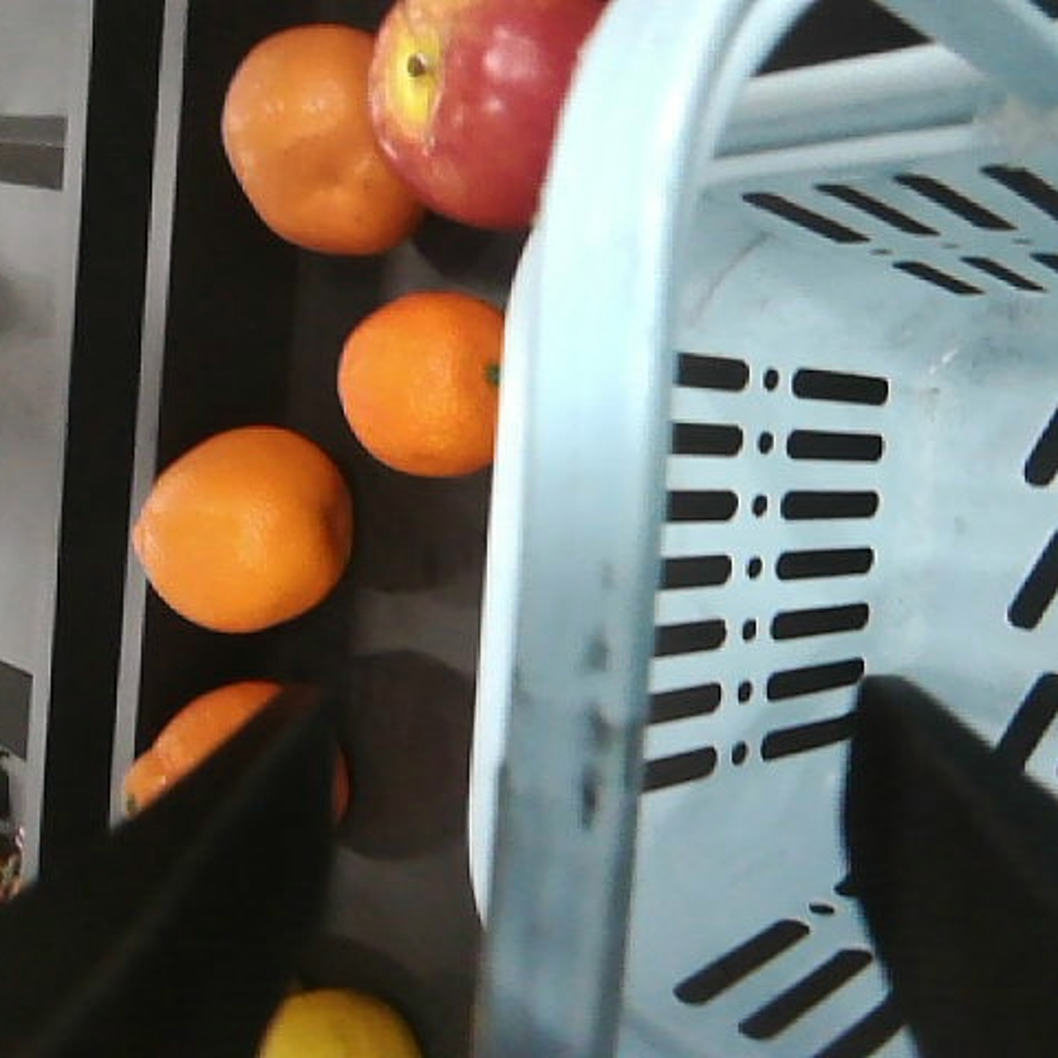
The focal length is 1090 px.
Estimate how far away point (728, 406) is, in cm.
26.4
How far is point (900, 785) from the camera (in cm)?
10.2
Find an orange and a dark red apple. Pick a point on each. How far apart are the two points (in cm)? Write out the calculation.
Orange: pixel (245, 527), depth ~ 46.2 cm
Dark red apple: pixel (470, 76), depth ~ 34.7 cm
Gap across the image ~ 18.4 cm
Depth gap = 46.2 - 34.7 = 11.5 cm
Total distance = sqrt(gap across the image**2 + depth gap**2) = sqrt(18.4**2 + 11.5**2) = 21.7 cm
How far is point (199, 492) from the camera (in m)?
0.469
